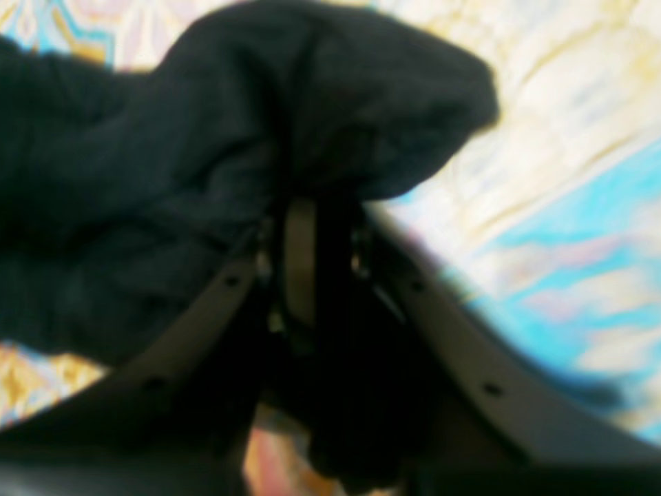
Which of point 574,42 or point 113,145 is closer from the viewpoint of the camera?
point 574,42

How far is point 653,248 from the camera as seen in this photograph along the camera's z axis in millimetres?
99

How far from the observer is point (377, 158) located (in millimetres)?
101

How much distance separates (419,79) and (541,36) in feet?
0.114

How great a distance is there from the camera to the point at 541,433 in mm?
49

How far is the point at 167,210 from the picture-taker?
12.4 centimetres

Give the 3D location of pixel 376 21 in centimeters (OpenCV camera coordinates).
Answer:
(1.3, -6.2, 10.3)

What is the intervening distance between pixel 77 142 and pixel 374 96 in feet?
0.338

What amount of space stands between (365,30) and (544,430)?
0.324 feet

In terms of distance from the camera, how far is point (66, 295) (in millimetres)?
142

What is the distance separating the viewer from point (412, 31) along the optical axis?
0.101 metres

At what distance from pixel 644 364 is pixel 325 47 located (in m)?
0.122

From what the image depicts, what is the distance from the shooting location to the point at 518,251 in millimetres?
107

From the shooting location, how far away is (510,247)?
4.23 inches

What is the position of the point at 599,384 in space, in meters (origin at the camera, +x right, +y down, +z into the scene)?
(0.075, 0.038, 0.106)

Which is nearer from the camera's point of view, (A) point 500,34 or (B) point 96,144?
(A) point 500,34

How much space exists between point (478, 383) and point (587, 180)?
0.073 m

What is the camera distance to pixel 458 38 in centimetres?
10.2

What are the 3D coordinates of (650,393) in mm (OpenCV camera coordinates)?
(87, 40, 103)

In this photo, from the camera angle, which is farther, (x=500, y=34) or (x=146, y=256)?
(x=146, y=256)
